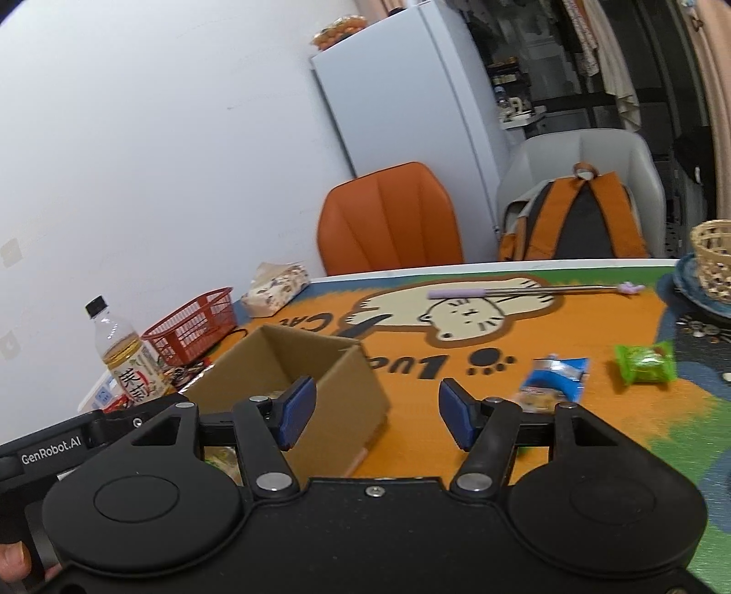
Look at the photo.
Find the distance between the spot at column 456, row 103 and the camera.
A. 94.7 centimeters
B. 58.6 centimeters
A. 94.7 centimeters

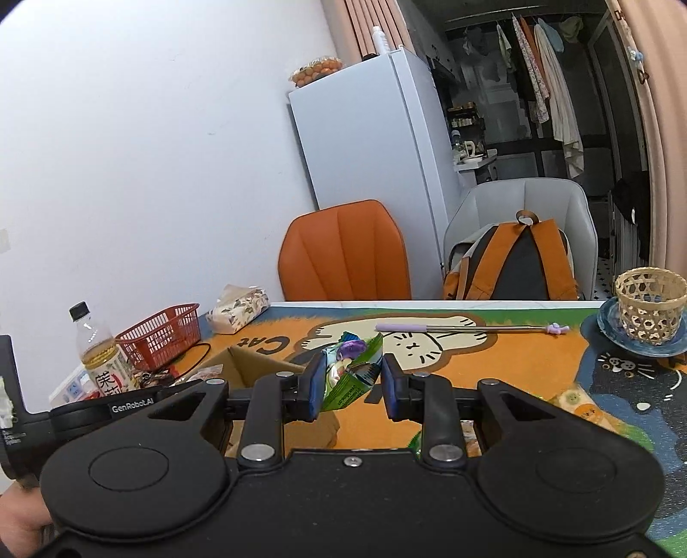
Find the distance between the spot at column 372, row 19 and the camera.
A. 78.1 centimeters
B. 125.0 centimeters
B. 125.0 centimeters

